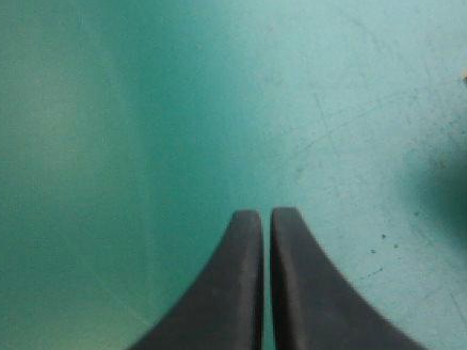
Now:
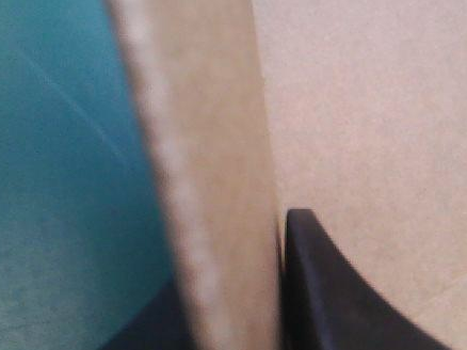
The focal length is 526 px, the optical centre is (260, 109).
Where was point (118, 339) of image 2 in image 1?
on the gripper
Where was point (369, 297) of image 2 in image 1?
on the gripper
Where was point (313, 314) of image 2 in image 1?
on the gripper
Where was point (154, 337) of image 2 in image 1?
on the gripper
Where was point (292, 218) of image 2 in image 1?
on the gripper
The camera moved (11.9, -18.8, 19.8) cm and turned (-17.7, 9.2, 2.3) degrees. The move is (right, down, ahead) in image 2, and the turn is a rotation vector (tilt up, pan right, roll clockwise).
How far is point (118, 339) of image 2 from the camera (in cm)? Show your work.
In image 1: it moves with the camera, so can't triangulate
Depth by eye: about 7.0 cm
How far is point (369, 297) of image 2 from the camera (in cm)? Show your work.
In image 1: it moves with the camera, so can't triangulate
Depth by eye: about 8.0 cm
